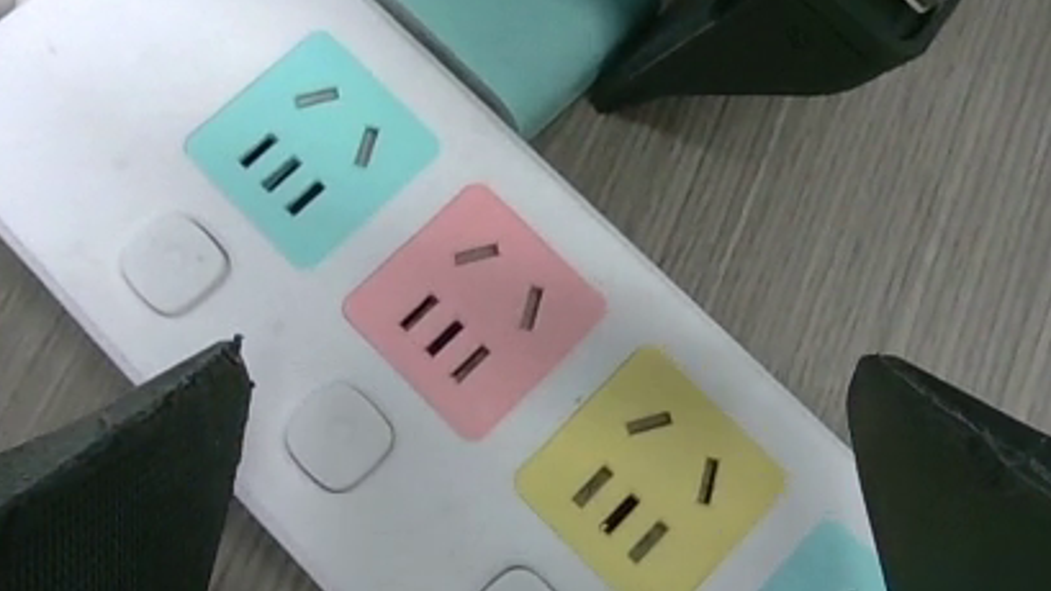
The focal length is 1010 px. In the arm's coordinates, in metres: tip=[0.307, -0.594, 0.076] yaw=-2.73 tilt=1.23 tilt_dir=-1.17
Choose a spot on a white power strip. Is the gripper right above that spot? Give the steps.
White power strip: pixel (564, 502)
Spot straight below the gripper: (554, 405)
Gap right in the picture: about 0.002 m
Gap up in the picture: about -0.016 m
Picture right, in the arm's axes = (cos(yaw), sin(yaw)) = (cos(-2.73), sin(-2.73)) = (-0.916, -0.400)
Picture up, in the arm's axes = (-sin(yaw), cos(yaw)) = (0.400, -0.916)
Move = gap right * picture right + gap up * picture up = 0.002 * (-0.916, -0.400) + (-0.016) * (0.400, -0.916) = (-0.008, 0.014) m
Target = tip + move = (0.307, -0.594) + (-0.008, 0.014) = (0.299, -0.580) m
Distance to move = sqrt((-0.008)^2 + 0.014^2) = 0.016 m
Lined up (within 0.02 m)? 0.016 < 0.02, so yes
